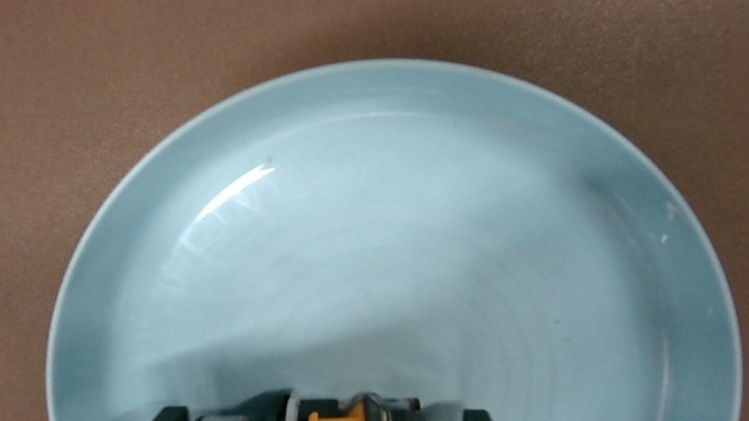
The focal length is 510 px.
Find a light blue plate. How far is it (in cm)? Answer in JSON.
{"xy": [429, 230], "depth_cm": 14.0}
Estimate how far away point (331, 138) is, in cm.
13.2
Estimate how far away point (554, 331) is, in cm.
14.7
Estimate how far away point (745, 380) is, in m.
0.156
